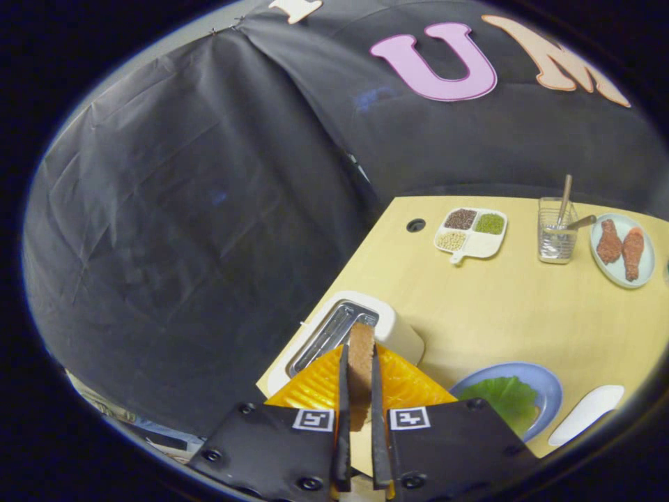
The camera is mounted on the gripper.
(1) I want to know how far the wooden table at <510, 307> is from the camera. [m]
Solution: Depth: 0.292 m.
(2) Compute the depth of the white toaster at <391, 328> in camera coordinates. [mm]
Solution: Looks like 235 mm.
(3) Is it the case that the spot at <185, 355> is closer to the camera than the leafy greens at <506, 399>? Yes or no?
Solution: no
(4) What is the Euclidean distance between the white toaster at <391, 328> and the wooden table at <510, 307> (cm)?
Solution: Best guess: 24.0 cm.
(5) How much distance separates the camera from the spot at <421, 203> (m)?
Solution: Around 0.653 m.
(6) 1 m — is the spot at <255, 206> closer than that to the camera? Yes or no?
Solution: yes
